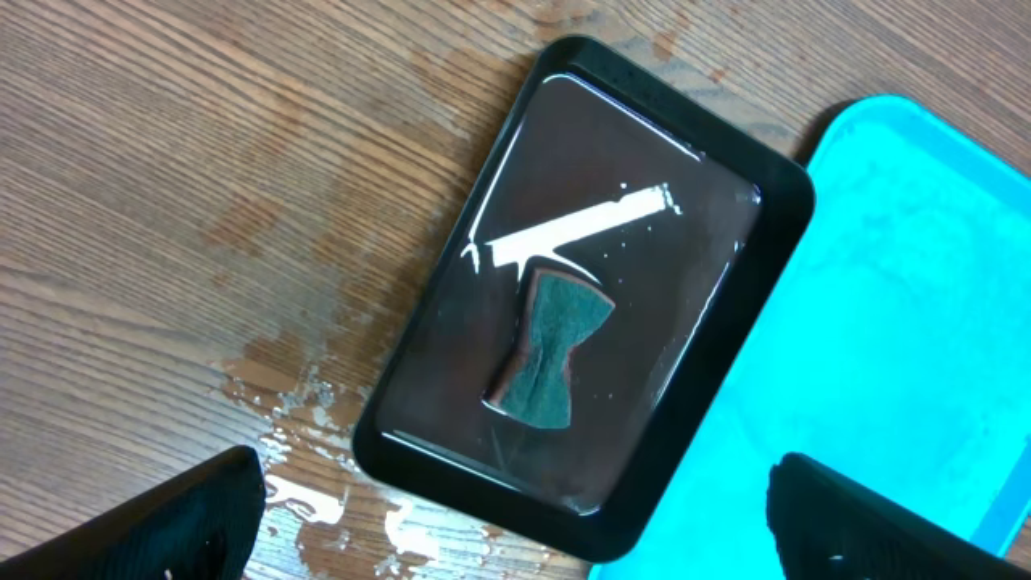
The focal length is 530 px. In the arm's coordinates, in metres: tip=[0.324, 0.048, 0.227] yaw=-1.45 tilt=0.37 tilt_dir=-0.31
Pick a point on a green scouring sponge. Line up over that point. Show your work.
Green scouring sponge: pixel (571, 306)
Where the gripper would land: (455, 300)
Offset right in the picture ~ 0.065 m
Offset up in the picture ~ -0.001 m
Picture right, in the arm's axes = (cos(yaw), sin(yaw)) = (cos(-1.45), sin(-1.45)) = (0.121, -0.993)
Picture up, in the arm's axes = (-sin(yaw), cos(yaw)) = (0.993, 0.121)
Move = offset right * picture right + offset up * picture up = 0.065 * (0.121, -0.993) + (-0.001) * (0.993, 0.121) = (0.007, -0.065) m
Goal = tip + move = (0.324, 0.048) + (0.007, -0.065) = (0.331, -0.017) m
Distance to move = sqrt(0.007**2 + (-0.065)**2) = 0.065 m
Lined up to begin with (within 0.02 m)? 0.065 >= 0.02, so no
